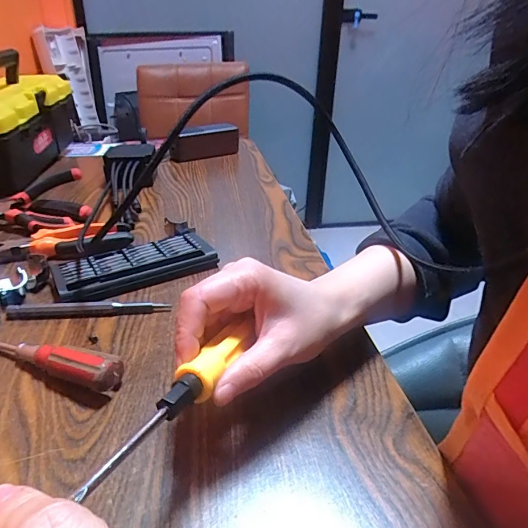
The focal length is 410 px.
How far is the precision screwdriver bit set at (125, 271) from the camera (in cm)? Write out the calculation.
Edge pixels: (54, 290), (216, 251)
True span across the view ≈ 17.1 cm
Span in the image = √((216 − 54)² + (290 − 251)²) = 167 px
Distance from the camera = focal length × true span / span in the image = 410 × 17.1 / 167 = 42.0 cm
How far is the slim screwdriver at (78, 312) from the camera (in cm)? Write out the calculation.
Edge pixels: (4, 312), (172, 307)
True span across the view ≈ 14.5 cm
Span in the image = √((172 − 4)² + (312 − 307)²) = 168 px
Distance from the camera = focal length × true span / span in the image = 410 × 14.5 / 168 = 35.4 cm
